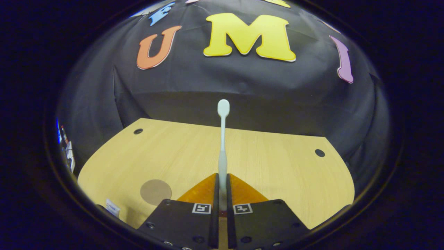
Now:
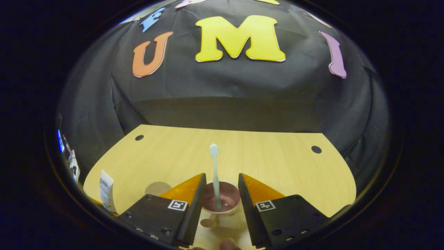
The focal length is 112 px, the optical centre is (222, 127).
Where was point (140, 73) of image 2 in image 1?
[144, 65]
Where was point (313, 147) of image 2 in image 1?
[316, 150]
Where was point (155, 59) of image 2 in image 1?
[161, 52]
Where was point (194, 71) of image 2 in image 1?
[201, 66]
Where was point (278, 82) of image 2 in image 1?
[286, 82]
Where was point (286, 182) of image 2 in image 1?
[290, 185]
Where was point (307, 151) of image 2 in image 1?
[311, 155]
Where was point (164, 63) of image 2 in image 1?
[170, 56]
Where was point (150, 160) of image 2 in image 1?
[148, 156]
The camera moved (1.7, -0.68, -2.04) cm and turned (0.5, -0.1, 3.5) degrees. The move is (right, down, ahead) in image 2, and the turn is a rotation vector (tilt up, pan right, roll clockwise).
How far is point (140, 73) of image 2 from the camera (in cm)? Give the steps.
Match in image 1: (144, 65)
Lens distortion: too large to triangulate
Estimated depth: about 43.5 cm
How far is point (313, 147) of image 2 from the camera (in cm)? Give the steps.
Match in image 1: (316, 150)
Lens distortion: too large to triangulate
Estimated depth: about 37.2 cm
